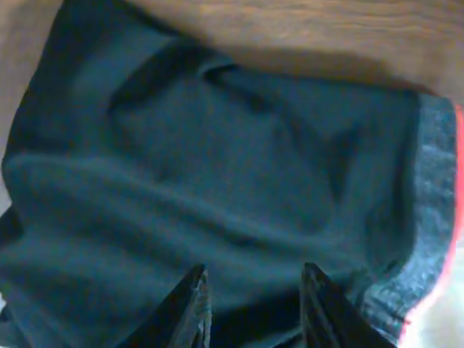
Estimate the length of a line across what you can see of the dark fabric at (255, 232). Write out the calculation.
Real size ≈ 28.4 cm
Edge pixels: (6, 149), (428, 291)
Size in pixels = sqrt((428 - 6)^2 + (291 - 149)^2) = 445 px
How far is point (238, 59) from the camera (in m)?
0.19
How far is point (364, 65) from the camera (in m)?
0.22
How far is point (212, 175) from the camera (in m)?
0.20
